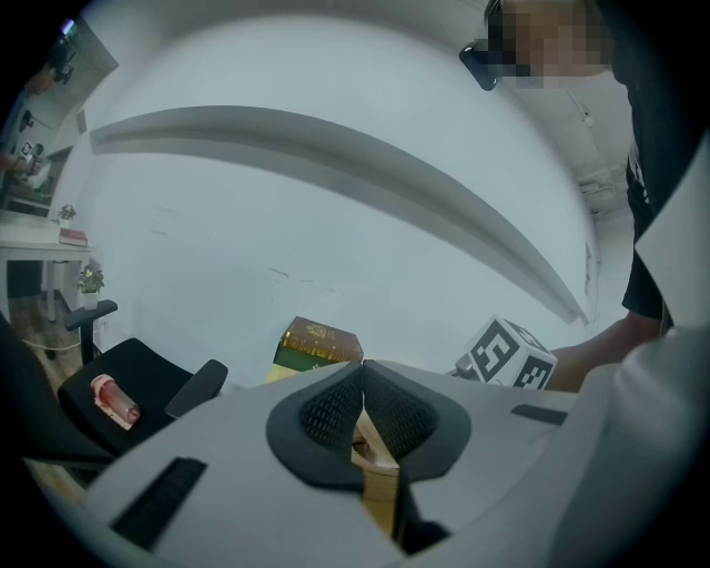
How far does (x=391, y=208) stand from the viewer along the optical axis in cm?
61.7

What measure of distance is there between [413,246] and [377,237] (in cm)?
15.1

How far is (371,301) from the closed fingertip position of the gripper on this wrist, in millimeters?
502

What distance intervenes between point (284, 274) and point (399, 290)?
0.42m

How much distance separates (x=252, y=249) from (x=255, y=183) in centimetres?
24.9

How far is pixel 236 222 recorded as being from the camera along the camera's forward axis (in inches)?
19.85

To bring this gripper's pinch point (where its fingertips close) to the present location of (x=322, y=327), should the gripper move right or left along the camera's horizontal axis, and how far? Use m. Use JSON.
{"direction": "left", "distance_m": 0.124}

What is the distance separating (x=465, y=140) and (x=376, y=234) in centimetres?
57.2

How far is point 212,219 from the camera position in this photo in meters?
0.48

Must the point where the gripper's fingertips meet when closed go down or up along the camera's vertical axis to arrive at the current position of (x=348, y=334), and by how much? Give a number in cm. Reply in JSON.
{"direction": "down", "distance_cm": 13.0}

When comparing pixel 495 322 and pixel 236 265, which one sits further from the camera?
pixel 236 265

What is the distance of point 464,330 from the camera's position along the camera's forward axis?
71.1 cm

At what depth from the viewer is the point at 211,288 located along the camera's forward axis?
1.612 feet

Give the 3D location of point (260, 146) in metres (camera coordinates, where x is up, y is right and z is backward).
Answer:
(0.535, -0.386, -0.502)

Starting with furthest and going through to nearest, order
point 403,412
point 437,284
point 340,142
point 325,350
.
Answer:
point 437,284 → point 340,142 → point 325,350 → point 403,412

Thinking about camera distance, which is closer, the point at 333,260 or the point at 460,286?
the point at 333,260

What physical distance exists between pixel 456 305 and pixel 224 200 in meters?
1.05

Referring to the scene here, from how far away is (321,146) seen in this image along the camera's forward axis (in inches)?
20.90

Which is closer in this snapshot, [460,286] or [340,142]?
[340,142]

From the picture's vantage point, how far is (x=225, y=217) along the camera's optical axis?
0.49 m

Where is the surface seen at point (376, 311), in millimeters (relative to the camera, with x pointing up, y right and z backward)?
(-109, 70, -615)

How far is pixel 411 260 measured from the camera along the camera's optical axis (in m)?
0.64

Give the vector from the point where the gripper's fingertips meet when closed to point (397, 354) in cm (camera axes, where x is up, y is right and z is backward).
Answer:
(-24.2, 15.4, -52.9)

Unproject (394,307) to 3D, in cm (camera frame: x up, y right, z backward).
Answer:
(-10.0, 14.1, -63.0)

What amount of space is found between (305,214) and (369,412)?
0.59 metres

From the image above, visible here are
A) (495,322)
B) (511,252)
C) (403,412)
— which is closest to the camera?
(403,412)

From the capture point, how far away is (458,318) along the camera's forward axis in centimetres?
70.1
